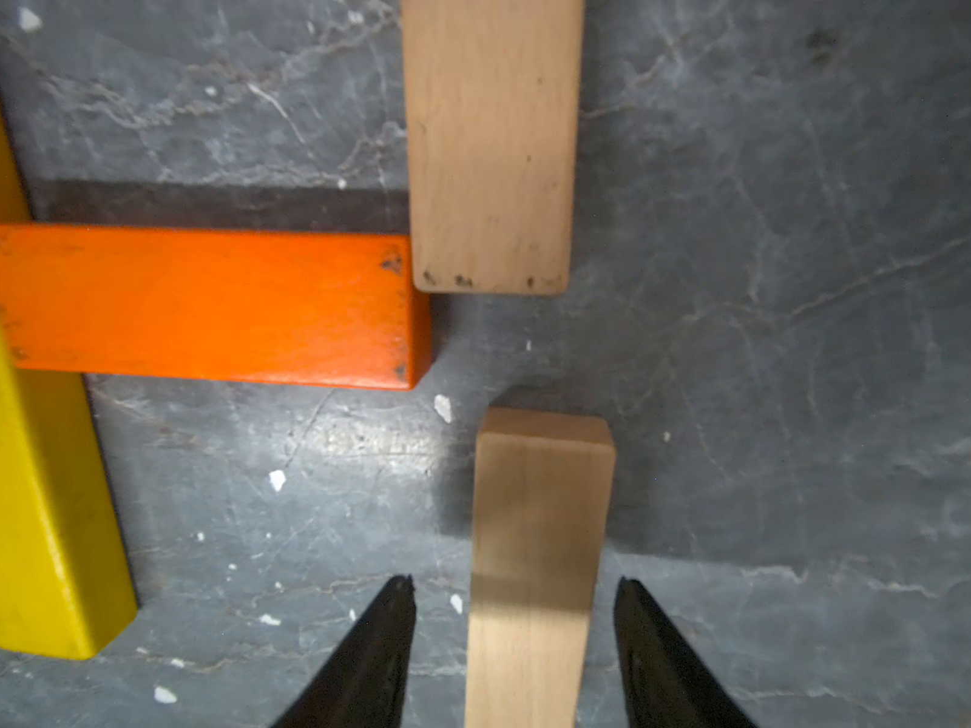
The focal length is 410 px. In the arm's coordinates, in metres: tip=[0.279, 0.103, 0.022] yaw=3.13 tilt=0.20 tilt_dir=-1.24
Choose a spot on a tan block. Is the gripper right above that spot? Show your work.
Tan block: at (539, 535)
Where the gripper would land: (522, 597)
Gap right in the image ≈ 0.003 m
Gap up in the image ≈ 0.016 m
Image right, in the arm's axes = (cos(yaw), sin(yaw)) = (cos(3.13), sin(3.13)) = (-1.000, 0.012)
Image up, in the arm's axes = (-sin(yaw), cos(yaw)) = (-0.012, -1.000)
Move = gap right × image right + gap up × image up = 0.003 × (-1.000, 0.012) + 0.016 × (-0.012, -1.000) = (-0.003, -0.016) m
Goal = tip + move = (0.279, 0.103) + (-0.003, -0.016) = (0.276, 0.087) m
Distance to move = √((-0.003)² + (-0.016)²) = 0.016 m
Lined up (within 0.02 m)? 0.016 < 0.02, so yes
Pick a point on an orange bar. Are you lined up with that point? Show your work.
Orange bar: at (205, 308)
Where the gripper would land: (522, 597)
Gap right in the image ≈ -0.065 m
Gap up in the image ≈ 0.062 m
Image right, in the arm's axes = (cos(yaw), sin(yaw)) = (cos(3.13), sin(3.13)) = (-1.000, 0.012)
Image up, in the arm's axes = (-sin(yaw), cos(yaw)) = (-0.012, -1.000)
Move = gap right × image right + gap up × image up = -0.065 × (-1.000, 0.012) + 0.062 × (-0.012, -1.000) = (0.064, -0.063) m
Goal = tip + move = (0.279, 0.103) + (0.064, -0.063) = (0.343, 0.040) m
Distance to move = √(0.064² + (-0.063)²) = 0.090 m
Lined up (within 0.02 m)? 0.090 ≥ 0.02, so no
